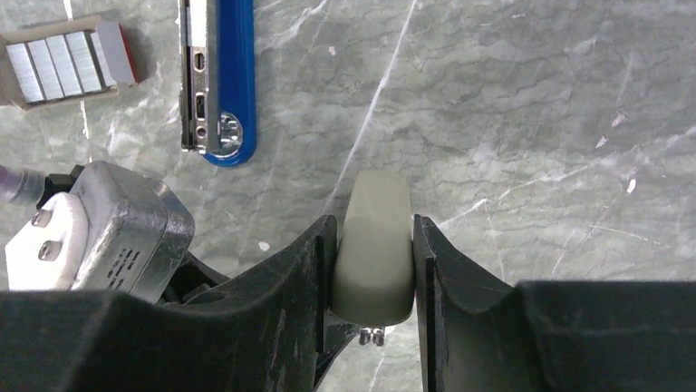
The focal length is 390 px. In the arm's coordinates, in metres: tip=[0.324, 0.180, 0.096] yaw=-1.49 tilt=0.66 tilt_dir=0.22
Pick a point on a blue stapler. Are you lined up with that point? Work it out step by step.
Blue stapler: pixel (217, 96)
Going straight down, the gripper lands at: (376, 225)
Error right in the image ≈ -0.098 m
Error up in the image ≈ 0.047 m
Image right, in the arm's axes = (cos(yaw), sin(yaw)) = (cos(-1.49), sin(-1.49)) = (0.081, -0.997)
Image up, in the arm's axes = (-sin(yaw), cos(yaw)) = (0.997, 0.081)
Move = error right * image right + error up * image up = -0.098 * (0.081, -0.997) + 0.047 * (0.997, 0.081) = (0.039, 0.102) m
Target = tip + move = (0.324, 0.180) + (0.039, 0.102) = (0.363, 0.282) m
Distance to move = sqrt(0.039^2 + 0.102^2) = 0.109 m
Lined up (within 0.02 m)? 0.109 >= 0.02, so no
